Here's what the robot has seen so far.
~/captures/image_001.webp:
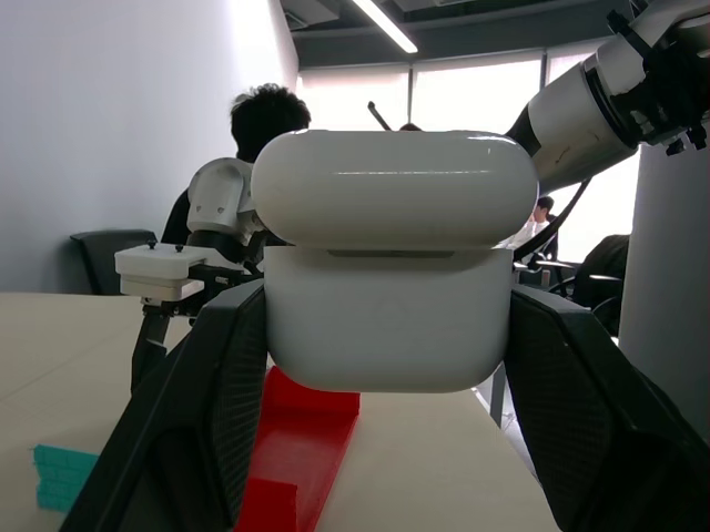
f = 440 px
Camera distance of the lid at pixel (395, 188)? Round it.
7 cm

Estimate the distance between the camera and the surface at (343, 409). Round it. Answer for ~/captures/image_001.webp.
39 cm

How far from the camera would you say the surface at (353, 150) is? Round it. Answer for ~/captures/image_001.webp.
8 cm

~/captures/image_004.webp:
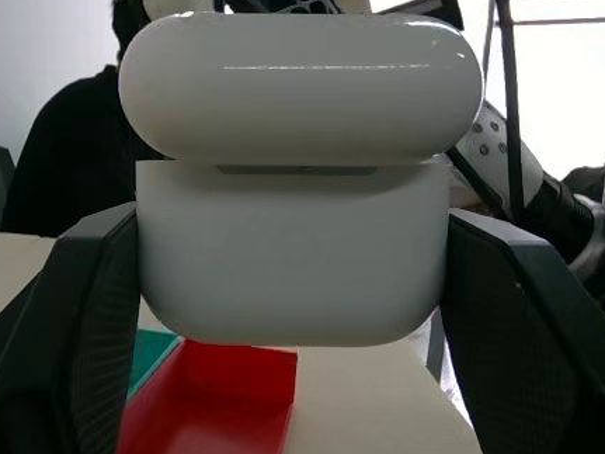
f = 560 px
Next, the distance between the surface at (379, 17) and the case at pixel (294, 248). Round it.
4 cm

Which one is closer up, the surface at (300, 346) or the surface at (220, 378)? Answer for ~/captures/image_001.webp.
the surface at (220, 378)

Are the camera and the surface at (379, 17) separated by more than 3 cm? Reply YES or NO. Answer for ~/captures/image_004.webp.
YES

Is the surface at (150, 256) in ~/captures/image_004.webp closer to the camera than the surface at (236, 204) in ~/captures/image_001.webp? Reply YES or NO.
YES

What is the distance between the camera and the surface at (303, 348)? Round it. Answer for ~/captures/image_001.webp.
9 cm

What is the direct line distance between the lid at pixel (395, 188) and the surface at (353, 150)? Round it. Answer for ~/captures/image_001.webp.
1 cm

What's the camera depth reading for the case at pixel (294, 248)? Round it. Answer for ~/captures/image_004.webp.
9 cm

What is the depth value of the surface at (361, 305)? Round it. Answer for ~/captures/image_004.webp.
9 cm

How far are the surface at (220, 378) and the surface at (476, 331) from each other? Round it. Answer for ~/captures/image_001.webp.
5 cm

